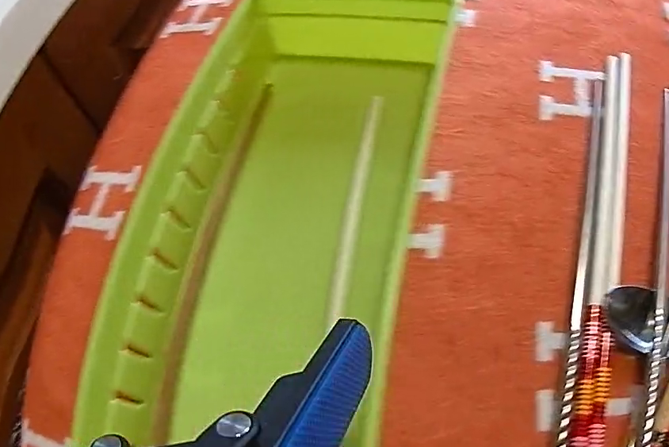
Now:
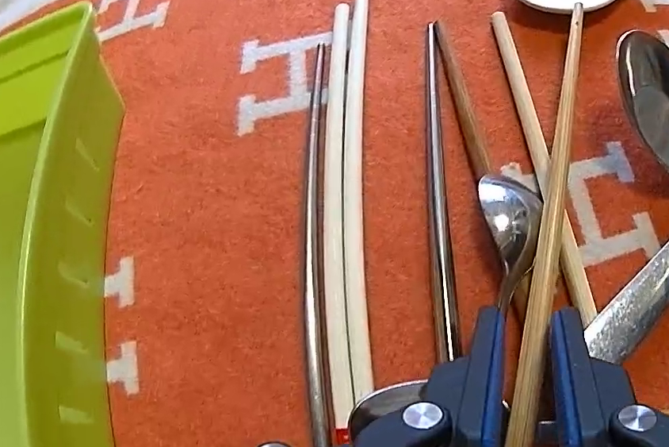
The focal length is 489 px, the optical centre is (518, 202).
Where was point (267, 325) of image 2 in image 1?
[552, 236]
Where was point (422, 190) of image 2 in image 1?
[657, 184]
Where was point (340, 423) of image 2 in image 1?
[591, 303]
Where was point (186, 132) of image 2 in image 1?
[500, 105]
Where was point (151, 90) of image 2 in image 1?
[469, 69]
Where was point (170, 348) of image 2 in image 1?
[475, 235]
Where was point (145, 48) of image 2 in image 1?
[459, 38]
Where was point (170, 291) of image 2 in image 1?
[481, 200]
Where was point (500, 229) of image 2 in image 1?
out of view
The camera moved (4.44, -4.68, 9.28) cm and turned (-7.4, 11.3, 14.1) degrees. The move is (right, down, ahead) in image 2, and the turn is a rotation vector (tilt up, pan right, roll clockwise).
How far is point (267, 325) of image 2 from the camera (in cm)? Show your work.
Match in image 1: (552, 236)
Lens distortion: too large to triangulate
Depth ≈ 12.4 cm
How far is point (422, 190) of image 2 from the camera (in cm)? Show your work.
Match in image 1: (657, 184)
Lens distortion: small
With the camera's turn undone = (657, 184) rotated by (7.4, -11.3, -14.1) degrees = (543, 101)
Parallax in x = 543 - 422 = 121 px
Pixels from centre = 543 - 518 = 25 px
Depth = (focal length · move right - pixels from centre · move ahead) / parallax = (489 · 4.44 - 25 · 9.28) / 121 = (2171.16 - 232) / 121 = 1939.16 / 121 = 16.0 cm
